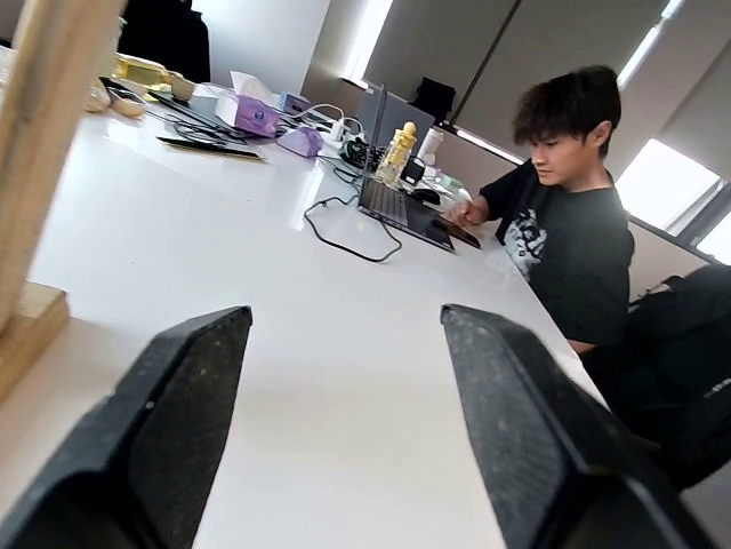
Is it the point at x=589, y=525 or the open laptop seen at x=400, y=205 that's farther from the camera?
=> open laptop seen at x=400, y=205
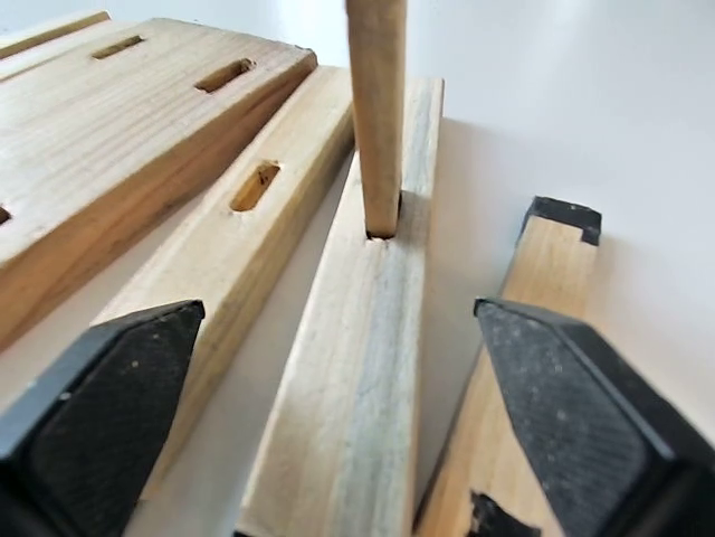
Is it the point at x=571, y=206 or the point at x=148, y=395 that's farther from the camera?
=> point at x=571, y=206
